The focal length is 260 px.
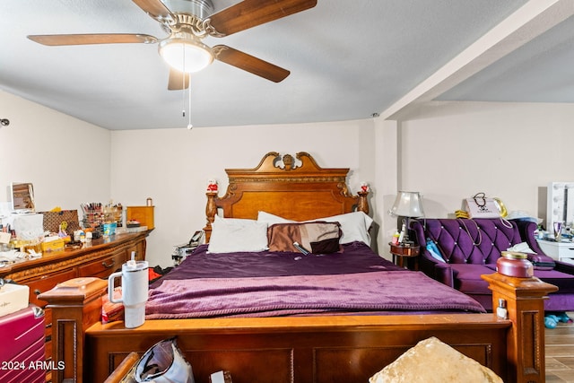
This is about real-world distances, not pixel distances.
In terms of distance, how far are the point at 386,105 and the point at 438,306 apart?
222 centimetres

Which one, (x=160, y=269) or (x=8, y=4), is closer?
(x=8, y=4)

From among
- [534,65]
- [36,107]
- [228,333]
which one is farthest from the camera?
[36,107]

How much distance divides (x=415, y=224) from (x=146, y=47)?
297cm

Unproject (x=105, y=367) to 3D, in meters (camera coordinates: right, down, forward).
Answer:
(-0.77, 0.75, 1.11)

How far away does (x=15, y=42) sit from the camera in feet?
5.29

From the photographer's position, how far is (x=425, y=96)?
237 cm

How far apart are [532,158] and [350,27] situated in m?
3.21

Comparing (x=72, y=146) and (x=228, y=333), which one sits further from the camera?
(x=72, y=146)

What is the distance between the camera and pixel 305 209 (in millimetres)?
3389

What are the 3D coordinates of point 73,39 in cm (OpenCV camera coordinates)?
(-98, -71, 120)

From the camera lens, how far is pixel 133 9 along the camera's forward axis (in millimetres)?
1331

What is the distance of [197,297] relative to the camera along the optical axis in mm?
1369

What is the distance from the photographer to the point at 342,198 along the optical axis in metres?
3.39

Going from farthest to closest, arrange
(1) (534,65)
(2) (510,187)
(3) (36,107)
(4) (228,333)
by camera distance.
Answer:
1. (2) (510,187)
2. (3) (36,107)
3. (1) (534,65)
4. (4) (228,333)

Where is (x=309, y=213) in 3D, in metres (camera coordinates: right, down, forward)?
(0.30, 0.28, 3.39)

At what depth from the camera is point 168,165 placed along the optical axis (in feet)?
11.9

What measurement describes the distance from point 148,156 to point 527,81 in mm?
4430

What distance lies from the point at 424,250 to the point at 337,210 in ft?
3.55

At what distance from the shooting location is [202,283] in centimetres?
163

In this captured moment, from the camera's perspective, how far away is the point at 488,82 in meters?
2.53

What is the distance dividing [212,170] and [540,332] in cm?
337
